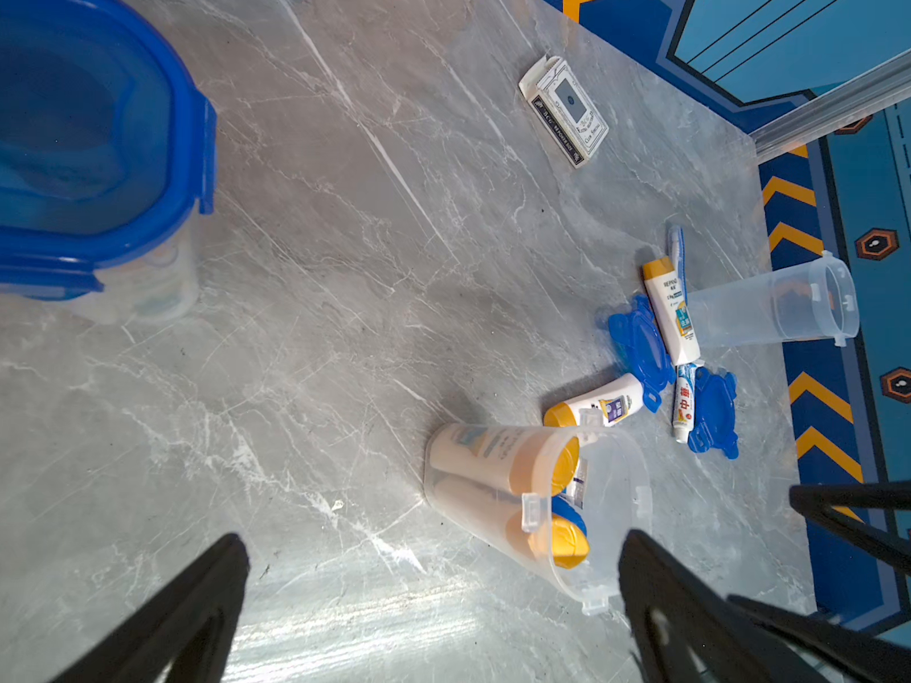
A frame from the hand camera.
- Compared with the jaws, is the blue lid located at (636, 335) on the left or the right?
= right
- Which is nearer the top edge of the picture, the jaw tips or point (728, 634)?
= the jaw tips
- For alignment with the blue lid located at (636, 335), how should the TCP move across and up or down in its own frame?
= right 0.221 metres / down 0.102 metres
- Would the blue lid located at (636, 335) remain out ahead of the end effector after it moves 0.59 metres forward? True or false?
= false
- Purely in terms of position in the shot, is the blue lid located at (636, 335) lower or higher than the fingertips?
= higher
